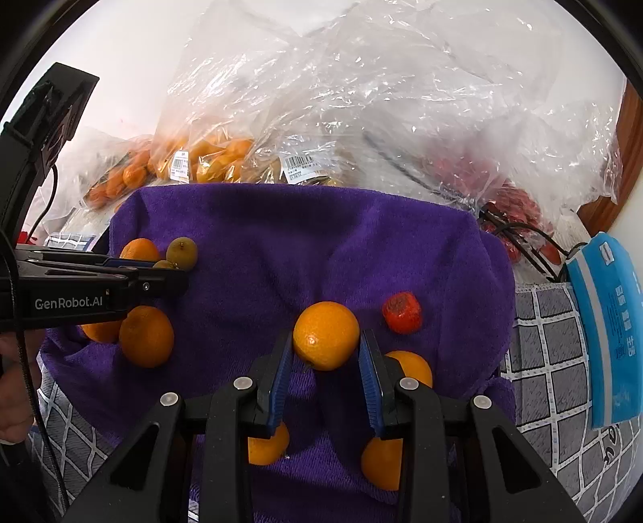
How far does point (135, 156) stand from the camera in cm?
26.2

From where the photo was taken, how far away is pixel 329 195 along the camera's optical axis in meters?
0.172

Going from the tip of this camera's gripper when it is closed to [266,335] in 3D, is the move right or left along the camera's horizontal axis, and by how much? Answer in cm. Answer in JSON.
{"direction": "left", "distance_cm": 3.7}

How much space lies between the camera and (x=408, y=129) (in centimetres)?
14.6

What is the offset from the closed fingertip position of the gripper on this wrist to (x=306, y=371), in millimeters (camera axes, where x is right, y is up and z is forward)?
(-12, -18, 1)

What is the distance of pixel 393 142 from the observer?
0.163 metres

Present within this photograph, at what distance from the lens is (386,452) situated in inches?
3.35

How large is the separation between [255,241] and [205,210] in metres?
0.061

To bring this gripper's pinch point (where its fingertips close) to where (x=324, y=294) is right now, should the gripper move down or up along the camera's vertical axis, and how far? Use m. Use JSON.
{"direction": "up", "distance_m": 0.023}

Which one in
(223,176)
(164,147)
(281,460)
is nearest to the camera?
(281,460)

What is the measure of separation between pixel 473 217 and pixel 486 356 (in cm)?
10.1

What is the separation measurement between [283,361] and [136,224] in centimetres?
21.7

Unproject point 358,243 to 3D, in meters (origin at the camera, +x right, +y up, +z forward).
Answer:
(0.022, 0.020, 0.164)

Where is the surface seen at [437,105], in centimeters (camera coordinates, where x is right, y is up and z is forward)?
(7.3, 10.8, 12.1)

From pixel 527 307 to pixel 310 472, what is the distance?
187 millimetres

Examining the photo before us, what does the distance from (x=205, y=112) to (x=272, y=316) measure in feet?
0.789

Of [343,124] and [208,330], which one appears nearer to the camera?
[208,330]

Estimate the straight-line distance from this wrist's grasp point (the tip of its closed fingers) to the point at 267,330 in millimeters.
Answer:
40

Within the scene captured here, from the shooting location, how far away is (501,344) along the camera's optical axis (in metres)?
0.103

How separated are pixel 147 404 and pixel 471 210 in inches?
10.72

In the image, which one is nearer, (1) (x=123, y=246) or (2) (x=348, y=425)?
(2) (x=348, y=425)

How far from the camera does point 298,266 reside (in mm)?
166

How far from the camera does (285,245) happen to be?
17.9cm

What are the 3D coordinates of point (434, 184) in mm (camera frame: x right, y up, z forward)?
(89, 72, 179)

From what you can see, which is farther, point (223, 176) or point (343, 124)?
point (223, 176)

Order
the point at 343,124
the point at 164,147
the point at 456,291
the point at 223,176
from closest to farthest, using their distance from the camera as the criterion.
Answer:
the point at 456,291 < the point at 343,124 < the point at 223,176 < the point at 164,147

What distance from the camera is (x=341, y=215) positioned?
0.566ft
